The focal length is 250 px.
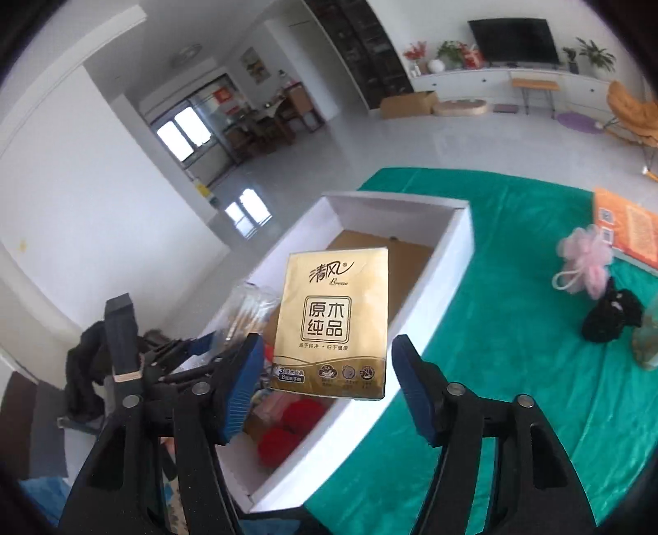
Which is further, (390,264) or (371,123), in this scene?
(371,123)

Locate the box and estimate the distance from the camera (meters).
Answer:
(452,264), 0.330 meters

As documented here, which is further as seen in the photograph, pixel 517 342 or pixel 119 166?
pixel 119 166

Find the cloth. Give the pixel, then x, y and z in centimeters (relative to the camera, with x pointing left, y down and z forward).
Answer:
(494,329), at (-22.2, 7.5, 27.6)

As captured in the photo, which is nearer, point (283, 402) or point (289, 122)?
point (283, 402)

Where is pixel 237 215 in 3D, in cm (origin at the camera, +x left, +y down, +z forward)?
(97.9, -63.8, 269.6)

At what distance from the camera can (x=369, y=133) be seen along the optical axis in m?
2.480

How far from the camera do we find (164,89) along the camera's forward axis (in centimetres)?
313.1

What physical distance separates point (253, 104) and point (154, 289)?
4454mm

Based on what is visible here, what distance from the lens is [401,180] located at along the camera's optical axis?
60.2cm

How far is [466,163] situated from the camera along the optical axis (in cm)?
137.8

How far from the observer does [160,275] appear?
5.635 feet

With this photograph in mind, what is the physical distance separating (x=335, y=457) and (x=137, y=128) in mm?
3522

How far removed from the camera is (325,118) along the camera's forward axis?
3.687m

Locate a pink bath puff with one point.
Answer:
(584,259)

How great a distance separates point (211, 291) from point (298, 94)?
331.7 centimetres

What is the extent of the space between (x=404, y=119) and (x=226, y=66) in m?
4.123

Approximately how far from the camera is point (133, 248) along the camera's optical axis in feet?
4.980

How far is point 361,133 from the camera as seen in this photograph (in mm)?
2613

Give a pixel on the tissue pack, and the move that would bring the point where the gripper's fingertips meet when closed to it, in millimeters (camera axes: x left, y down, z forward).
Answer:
(331, 325), offset (-2, -12, -11)

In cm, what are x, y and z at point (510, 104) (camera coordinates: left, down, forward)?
(-177.8, -161.1, 153.1)
